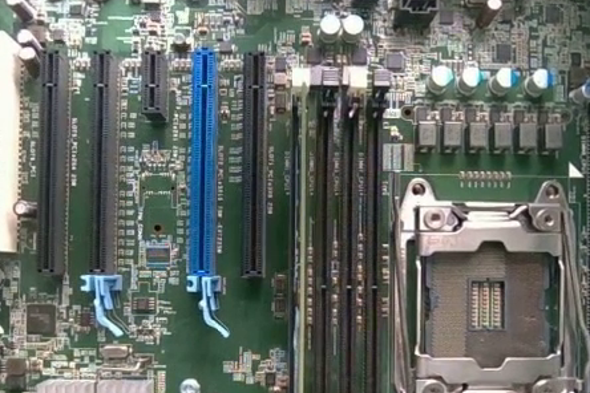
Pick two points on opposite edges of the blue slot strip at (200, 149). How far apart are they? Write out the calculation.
Real size ~ 10.9 cm
Opposite edges: (196, 51), (208, 324)
Size in pixels = sqrt((208 - 196)**2 + (324 - 51)**2) = 273 px
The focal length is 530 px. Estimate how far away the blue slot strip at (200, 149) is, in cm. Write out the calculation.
Depth = focal length * real size / size in pixels = 530 * 10.9 / 273 = 21.2 cm
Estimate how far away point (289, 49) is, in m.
0.22
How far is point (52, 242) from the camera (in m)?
0.21
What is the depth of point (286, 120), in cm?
21.9
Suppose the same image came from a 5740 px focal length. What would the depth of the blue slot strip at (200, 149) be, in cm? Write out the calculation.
Depth = focal length * real size / size in pixels = 5740 * 10.9 / 273 = 229.2 cm
